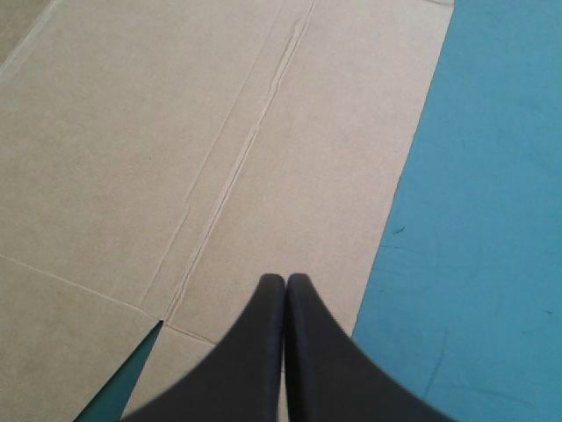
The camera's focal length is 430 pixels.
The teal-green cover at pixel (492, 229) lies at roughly 25.5 cm from the camera.
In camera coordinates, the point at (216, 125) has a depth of 28.7 cm.
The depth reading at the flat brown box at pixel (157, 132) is 28.6 cm.
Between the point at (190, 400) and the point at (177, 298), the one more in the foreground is the point at (190, 400).
